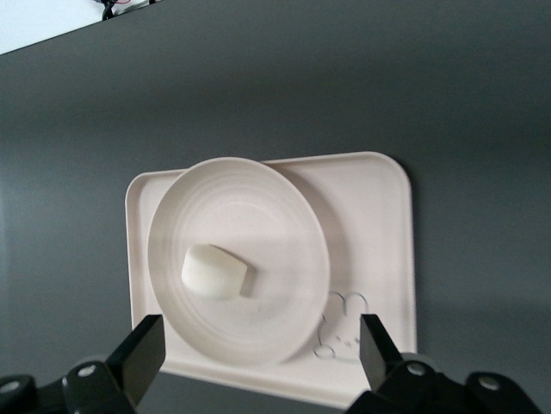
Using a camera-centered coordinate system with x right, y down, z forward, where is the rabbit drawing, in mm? (55, 105, 294)
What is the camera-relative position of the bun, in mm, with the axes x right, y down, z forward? (-60, 61, 325)
